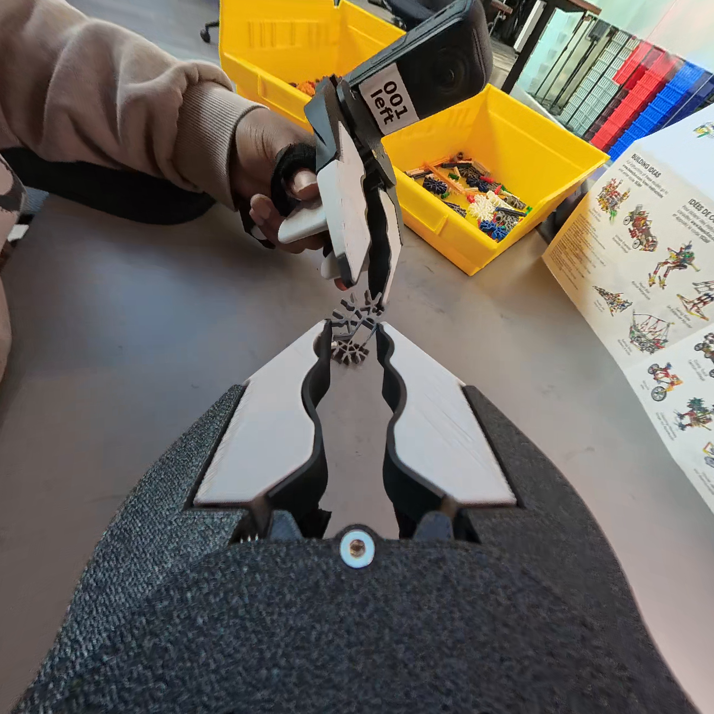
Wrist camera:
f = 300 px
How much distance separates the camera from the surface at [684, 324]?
about 0.278 metres
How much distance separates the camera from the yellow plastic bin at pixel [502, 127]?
about 0.470 metres
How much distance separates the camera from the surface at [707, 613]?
about 0.207 metres
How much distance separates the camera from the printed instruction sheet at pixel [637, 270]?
about 0.308 metres
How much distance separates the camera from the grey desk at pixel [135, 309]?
about 0.213 metres
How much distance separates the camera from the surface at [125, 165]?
about 0.248 metres
